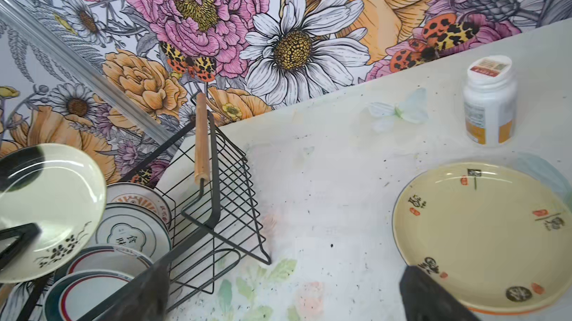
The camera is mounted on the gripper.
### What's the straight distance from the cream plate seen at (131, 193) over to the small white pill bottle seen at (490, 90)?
26.4 inches

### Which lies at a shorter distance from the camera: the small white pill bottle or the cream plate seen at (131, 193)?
the small white pill bottle

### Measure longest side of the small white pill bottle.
4.2 inches

